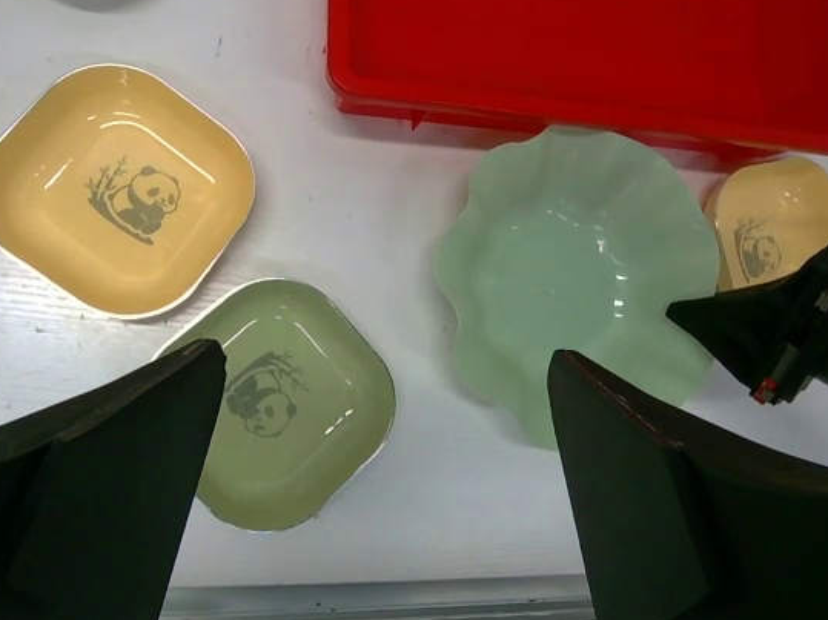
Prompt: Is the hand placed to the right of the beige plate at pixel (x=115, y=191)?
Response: Yes.

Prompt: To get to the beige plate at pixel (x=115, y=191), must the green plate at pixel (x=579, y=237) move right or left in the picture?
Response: left

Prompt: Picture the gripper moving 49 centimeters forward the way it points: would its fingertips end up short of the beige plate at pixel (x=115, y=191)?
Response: No.

